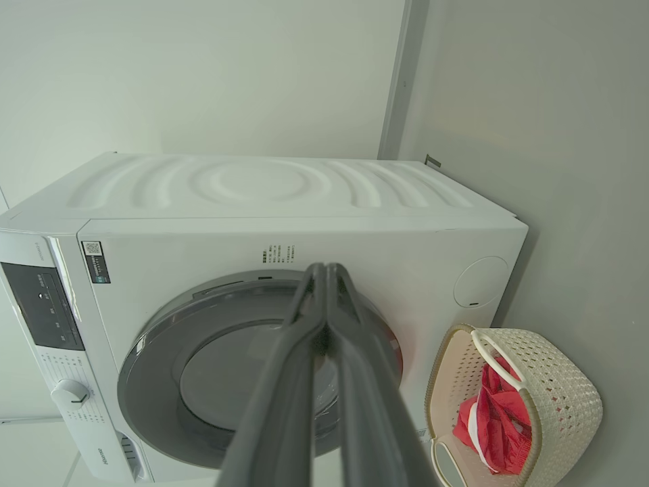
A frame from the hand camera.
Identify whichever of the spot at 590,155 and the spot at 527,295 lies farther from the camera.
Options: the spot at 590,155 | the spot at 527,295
the spot at 527,295
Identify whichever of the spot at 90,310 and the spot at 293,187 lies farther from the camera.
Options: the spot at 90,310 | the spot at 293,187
the spot at 293,187
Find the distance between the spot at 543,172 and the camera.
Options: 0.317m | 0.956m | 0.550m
0.550m
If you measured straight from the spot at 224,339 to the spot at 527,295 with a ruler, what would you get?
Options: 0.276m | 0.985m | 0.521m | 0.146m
0.521m
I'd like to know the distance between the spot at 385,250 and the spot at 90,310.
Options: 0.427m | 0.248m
0.427m
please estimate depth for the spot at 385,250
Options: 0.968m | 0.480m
0.480m
